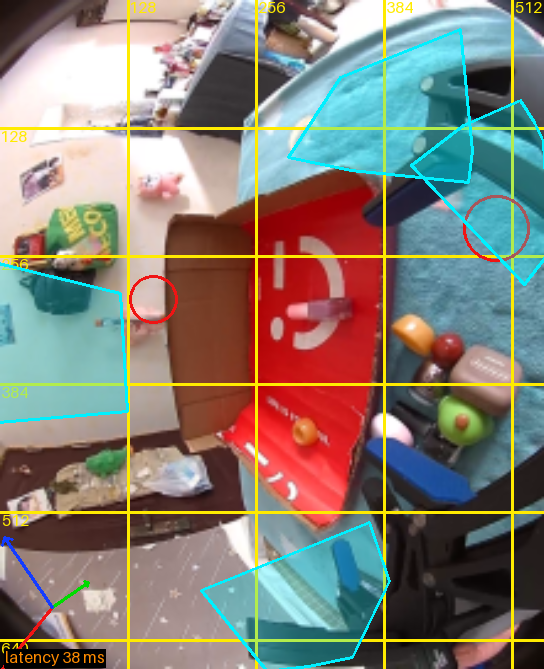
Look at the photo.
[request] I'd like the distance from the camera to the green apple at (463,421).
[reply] 125 millimeters.
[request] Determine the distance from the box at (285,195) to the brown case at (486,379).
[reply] 223 millimeters.
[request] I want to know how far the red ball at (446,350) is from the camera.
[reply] 160 millimeters.
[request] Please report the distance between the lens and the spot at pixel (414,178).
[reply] 67 millimeters.
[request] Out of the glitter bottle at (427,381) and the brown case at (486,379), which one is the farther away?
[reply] The glitter bottle.
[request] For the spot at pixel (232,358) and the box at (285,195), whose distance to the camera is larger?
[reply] The spot at pixel (232,358).
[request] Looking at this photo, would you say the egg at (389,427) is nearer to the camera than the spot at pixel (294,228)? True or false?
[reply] True.
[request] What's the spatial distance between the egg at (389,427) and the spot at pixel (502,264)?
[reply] 157 millimeters.
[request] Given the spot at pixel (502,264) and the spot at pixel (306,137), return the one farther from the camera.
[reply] The spot at pixel (306,137).
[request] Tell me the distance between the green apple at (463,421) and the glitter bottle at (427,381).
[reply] 48 millimeters.
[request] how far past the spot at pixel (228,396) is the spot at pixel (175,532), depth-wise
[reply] 256 millimeters.
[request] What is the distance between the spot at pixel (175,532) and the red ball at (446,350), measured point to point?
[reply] 1060 millimeters.
